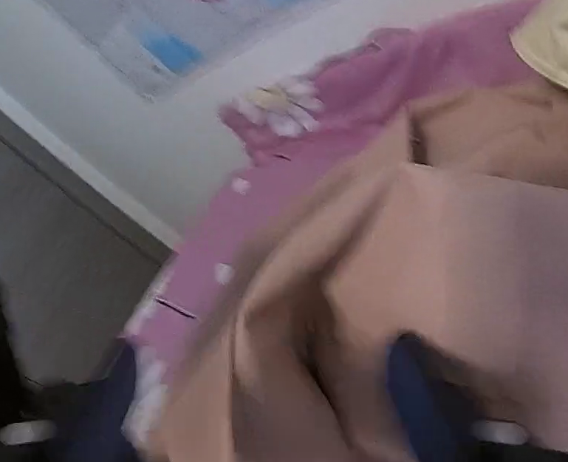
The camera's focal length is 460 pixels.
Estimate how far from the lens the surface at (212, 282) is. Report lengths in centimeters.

52.6 cm.

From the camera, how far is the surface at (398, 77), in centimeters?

45.7 cm.

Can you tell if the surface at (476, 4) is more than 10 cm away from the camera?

Yes.

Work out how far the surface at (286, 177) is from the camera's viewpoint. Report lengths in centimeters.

55.3 cm.

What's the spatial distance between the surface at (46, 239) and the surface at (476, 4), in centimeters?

133.8 cm.

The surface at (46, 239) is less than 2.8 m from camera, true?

Yes.

